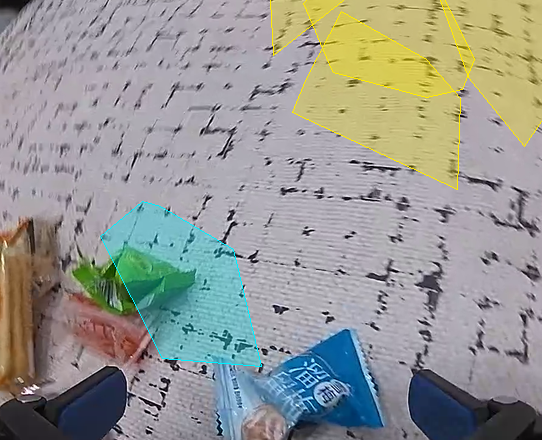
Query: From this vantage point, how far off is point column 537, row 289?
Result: Approx. 17.3 cm
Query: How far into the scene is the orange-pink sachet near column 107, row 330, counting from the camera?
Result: Approx. 20.5 cm
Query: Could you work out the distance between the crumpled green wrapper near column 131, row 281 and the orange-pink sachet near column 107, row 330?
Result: Approx. 3.2 cm
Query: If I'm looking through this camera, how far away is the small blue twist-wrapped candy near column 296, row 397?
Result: Approx. 15.1 cm
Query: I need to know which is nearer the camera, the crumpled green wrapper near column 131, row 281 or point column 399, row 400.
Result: Point column 399, row 400
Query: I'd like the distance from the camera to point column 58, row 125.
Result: Approx. 33.0 cm
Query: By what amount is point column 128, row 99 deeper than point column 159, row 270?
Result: Approx. 11.0 cm
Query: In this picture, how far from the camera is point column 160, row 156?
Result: Approx. 28.0 cm
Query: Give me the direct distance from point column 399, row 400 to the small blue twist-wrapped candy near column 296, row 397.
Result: Approx. 4.5 cm
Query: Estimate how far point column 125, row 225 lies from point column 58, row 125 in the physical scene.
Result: Approx. 13.2 cm
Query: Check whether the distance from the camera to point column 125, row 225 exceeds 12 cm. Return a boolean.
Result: True
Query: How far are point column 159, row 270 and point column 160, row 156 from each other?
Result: Approx. 9.8 cm
